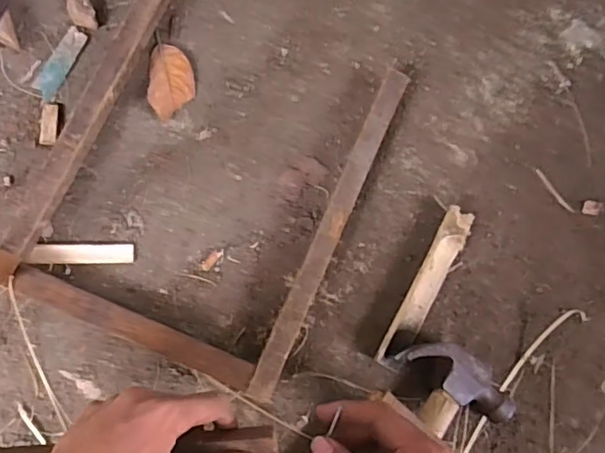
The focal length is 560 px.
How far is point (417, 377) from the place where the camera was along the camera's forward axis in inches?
22.43

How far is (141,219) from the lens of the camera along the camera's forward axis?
1.854 feet

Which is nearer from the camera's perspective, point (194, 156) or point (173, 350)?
point (173, 350)

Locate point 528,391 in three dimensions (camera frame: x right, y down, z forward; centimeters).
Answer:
(23.0, 17.1, 58.8)

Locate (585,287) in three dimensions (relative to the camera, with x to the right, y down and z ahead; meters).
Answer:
(0.295, 0.067, 0.622)

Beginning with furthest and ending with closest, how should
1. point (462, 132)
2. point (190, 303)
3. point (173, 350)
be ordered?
point (462, 132) > point (190, 303) > point (173, 350)

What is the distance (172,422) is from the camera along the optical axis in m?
0.33

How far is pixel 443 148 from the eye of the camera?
0.63 metres

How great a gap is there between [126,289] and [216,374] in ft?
0.42

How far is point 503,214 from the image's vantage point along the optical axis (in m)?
0.62

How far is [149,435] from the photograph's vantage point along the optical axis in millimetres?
318

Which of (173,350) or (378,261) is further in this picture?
(378,261)

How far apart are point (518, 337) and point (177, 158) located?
399 mm

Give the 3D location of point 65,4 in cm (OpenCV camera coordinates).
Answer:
(-25.0, -23.0, 59.9)

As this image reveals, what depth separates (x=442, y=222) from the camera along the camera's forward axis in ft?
1.94

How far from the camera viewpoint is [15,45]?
585mm

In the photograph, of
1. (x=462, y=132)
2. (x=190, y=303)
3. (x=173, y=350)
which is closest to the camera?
(x=173, y=350)

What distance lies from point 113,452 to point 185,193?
0.31 metres

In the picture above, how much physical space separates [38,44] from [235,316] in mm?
354

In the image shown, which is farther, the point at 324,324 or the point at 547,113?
the point at 547,113

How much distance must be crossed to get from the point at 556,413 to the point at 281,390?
284mm

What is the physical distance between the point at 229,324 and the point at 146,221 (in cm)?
13.5

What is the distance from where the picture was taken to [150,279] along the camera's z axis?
559 millimetres
